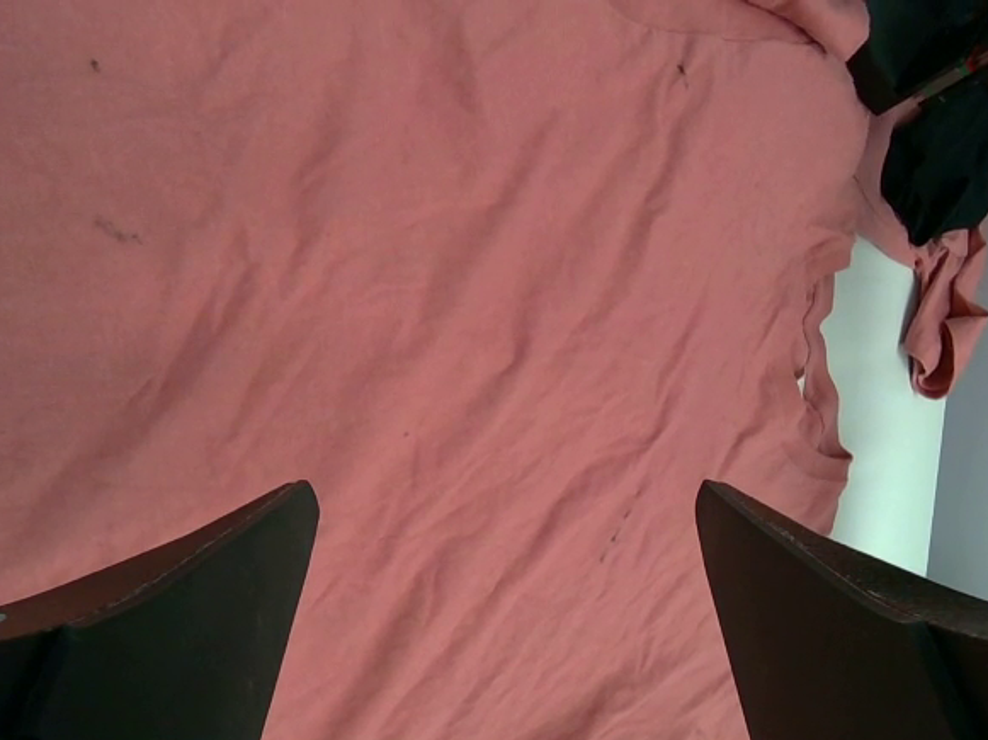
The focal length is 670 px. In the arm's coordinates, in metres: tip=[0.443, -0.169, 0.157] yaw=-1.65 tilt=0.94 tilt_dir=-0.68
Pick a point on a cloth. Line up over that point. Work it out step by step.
Cloth: at (478, 267)
Where the gripper would land: (288, 417)
Gap right in the picture ≈ 0.089 m
Gap up in the picture ≈ 0.060 m
Picture right, in the arm's axes = (cos(yaw), sin(yaw)) = (cos(-1.65), sin(-1.65)) = (-0.079, -0.997)
Picture up, in the arm's axes = (-sin(yaw), cos(yaw)) = (0.997, -0.079)
Move = gap right × picture right + gap up × picture up = 0.089 × (-0.079, -0.997) + 0.060 × (0.997, -0.079) = (0.053, -0.093) m
Goal = tip + move = (0.443, -0.169) + (0.053, -0.093) = (0.496, -0.262) m
Distance to move = √(0.053² + (-0.093)²) = 0.107 m
Lined up before the move (within 0.02 m)? 0.107 ≥ 0.02, so no
